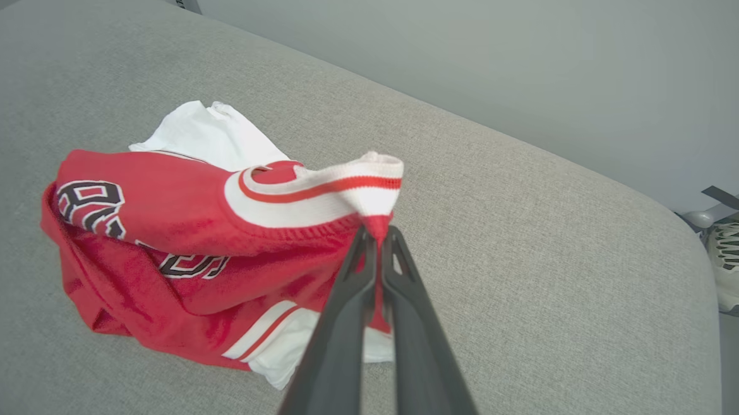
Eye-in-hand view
closer to camera: the garment at (177, 231) or point (599, 188)? garment at (177, 231)
closer to camera: point (100, 275) or point (264, 72)? point (100, 275)
closer to camera: point (485, 105) or point (28, 65)? point (28, 65)
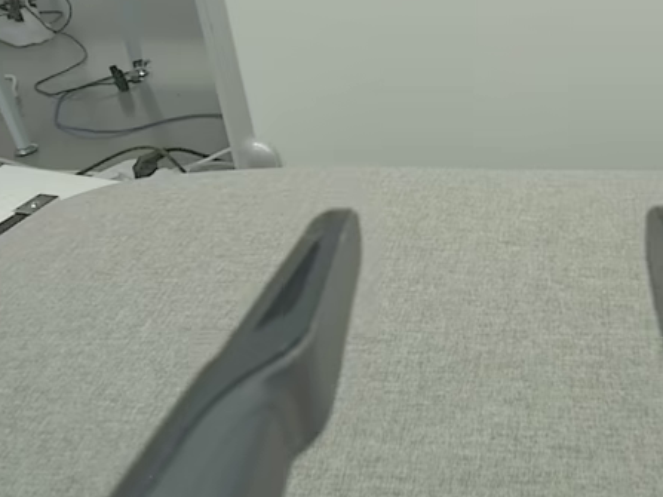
closer to camera: point (8, 88) or point (502, 109)? point (502, 109)
closer to camera: point (467, 241) or point (551, 174)? point (467, 241)
closer to camera: point (407, 27) or point (289, 416)? point (289, 416)
